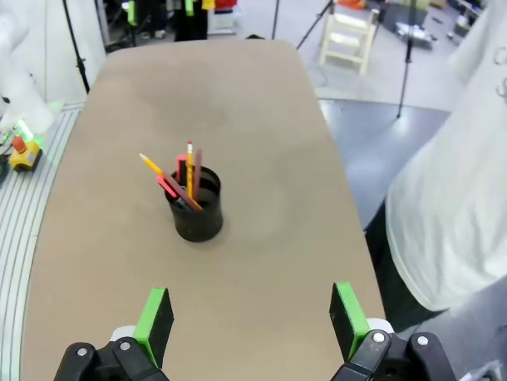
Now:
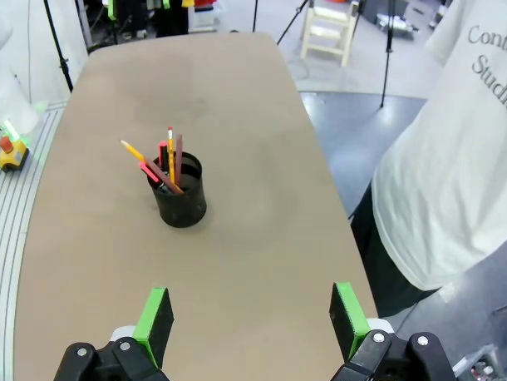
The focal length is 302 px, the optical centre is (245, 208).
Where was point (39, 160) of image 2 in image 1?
[52, 161]
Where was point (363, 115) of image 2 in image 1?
[380, 125]
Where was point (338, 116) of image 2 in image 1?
[355, 125]
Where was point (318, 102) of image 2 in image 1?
[335, 110]
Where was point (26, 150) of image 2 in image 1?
[39, 150]
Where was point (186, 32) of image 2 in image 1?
[205, 35]
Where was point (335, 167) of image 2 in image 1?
[351, 176]
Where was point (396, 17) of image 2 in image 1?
[416, 27]
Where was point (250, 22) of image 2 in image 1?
[270, 27]
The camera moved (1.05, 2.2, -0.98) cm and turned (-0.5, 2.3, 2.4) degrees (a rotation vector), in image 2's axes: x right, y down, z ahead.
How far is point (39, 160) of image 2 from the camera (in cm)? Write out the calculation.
Match in image 1: (52, 161)
Lens distortion: too large to triangulate
Depth ≈ 73.5 cm
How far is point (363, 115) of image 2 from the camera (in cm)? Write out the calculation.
Match in image 1: (380, 125)
Lens distortion: too large to triangulate
Depth ≈ 210.9 cm
